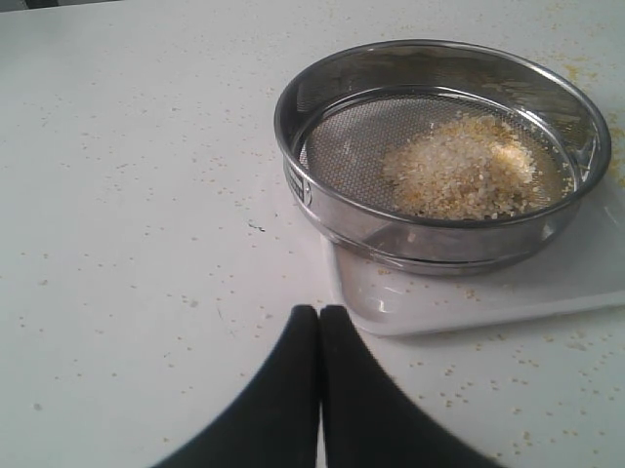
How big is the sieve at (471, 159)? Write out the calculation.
Real span ≈ 18.7 cm
Endpoints: (279, 145), (605, 170)
Span in pixels = √((605 − 279)² + (170 − 145)²) = 327 px
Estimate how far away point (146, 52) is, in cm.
52.8
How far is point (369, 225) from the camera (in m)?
0.264
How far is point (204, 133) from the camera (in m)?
0.412
